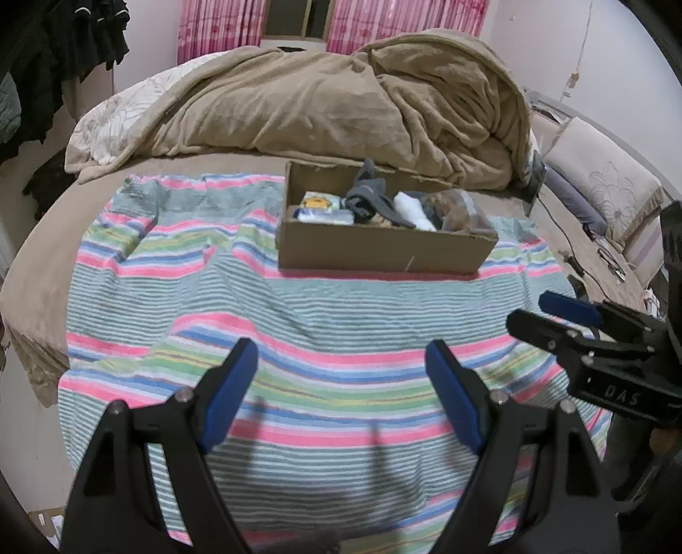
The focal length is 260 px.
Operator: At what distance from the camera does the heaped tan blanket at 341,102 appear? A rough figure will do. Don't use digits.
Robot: forty-five centimetres
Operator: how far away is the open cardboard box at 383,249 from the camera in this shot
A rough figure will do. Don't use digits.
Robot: twenty-six centimetres
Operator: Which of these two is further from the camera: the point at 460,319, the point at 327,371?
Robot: the point at 460,319
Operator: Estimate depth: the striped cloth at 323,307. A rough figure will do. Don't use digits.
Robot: twenty-four centimetres
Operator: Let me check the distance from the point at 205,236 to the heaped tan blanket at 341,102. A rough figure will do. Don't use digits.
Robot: thirty-nine centimetres
